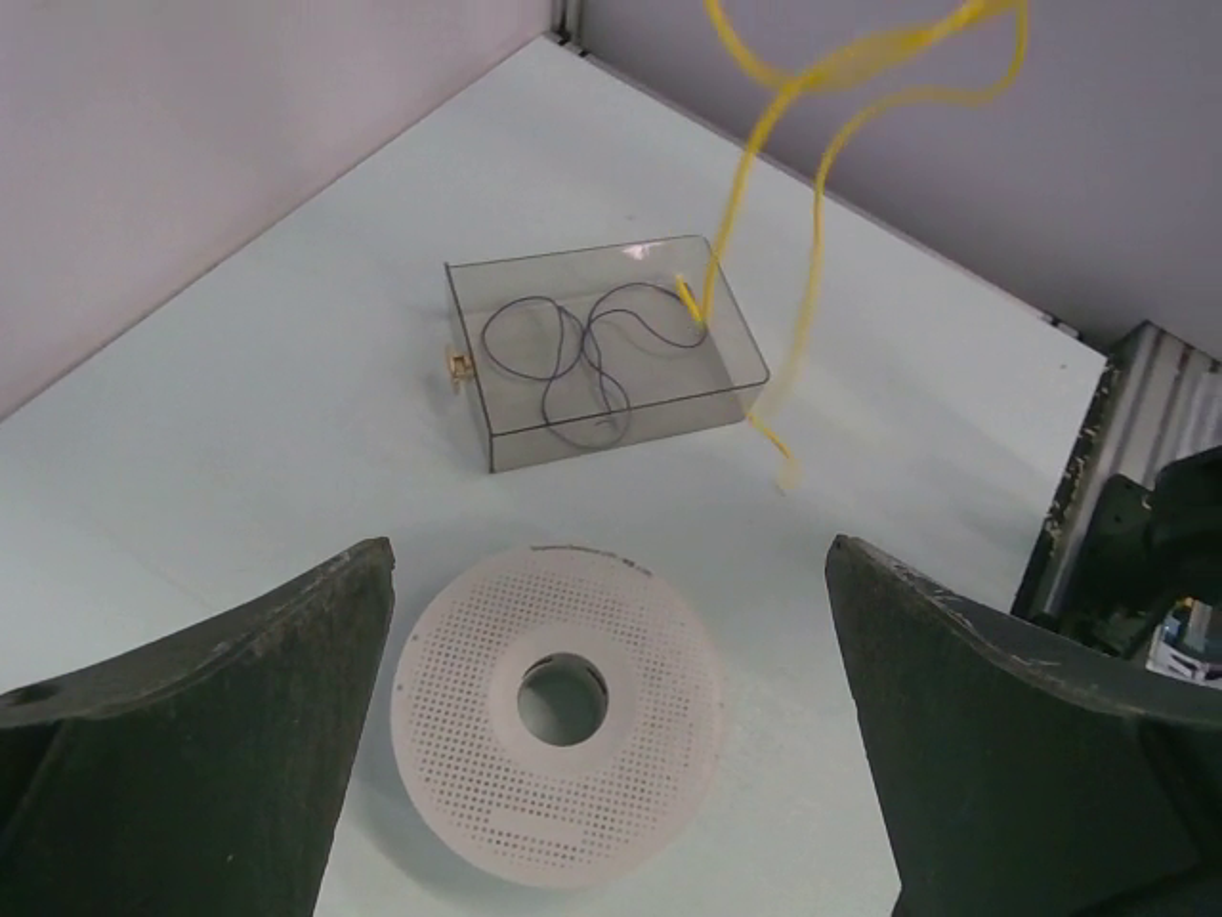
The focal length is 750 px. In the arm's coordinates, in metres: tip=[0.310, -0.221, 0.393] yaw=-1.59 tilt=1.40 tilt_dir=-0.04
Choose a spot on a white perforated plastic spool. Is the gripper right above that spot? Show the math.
White perforated plastic spool: pixel (548, 816)
Where the gripper would land: (544, 768)
Gap right in the picture ≈ 0.003 m
Gap up in the picture ≈ -0.025 m
Picture right, in the arm's axes = (cos(yaw), sin(yaw)) = (cos(-1.59), sin(-1.59)) = (-0.019, -1.000)
Picture up, in the arm's axes = (-sin(yaw), cos(yaw)) = (1.000, -0.019)
Move = gap right · picture right + gap up · picture up = 0.003 · (-0.019, -1.000) + (-0.025) · (1.000, -0.019) = (-0.025, -0.003) m
New position = tip + move = (0.310, -0.221) + (-0.025, -0.003) = (0.285, -0.224) m
Length of the move = √((-0.025)² + (-0.003)²) = 0.025 m
Lined up (within 0.02 m)? 0.025 ≥ 0.02, so no
